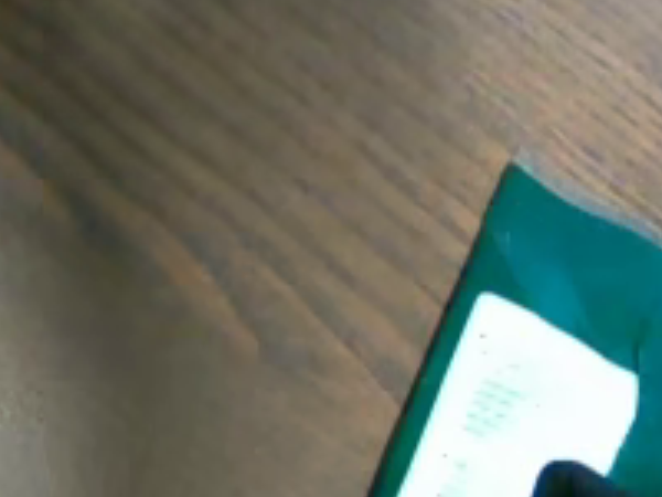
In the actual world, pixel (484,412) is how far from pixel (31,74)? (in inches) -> around 6.1 in
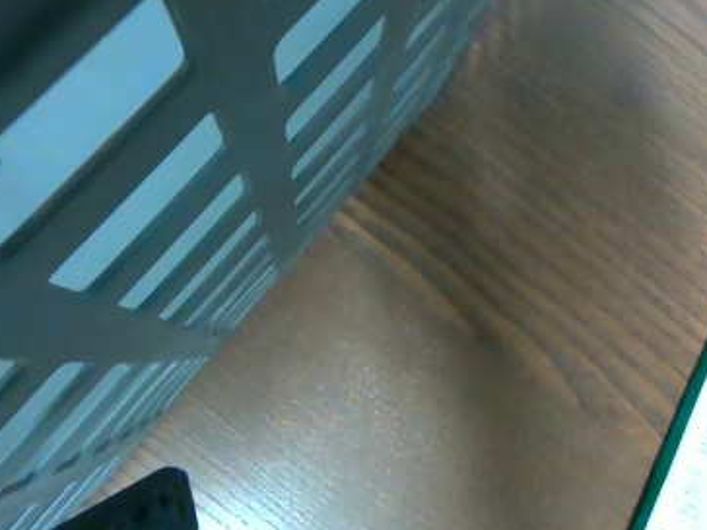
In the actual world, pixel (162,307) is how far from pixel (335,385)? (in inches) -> around 6.8 in
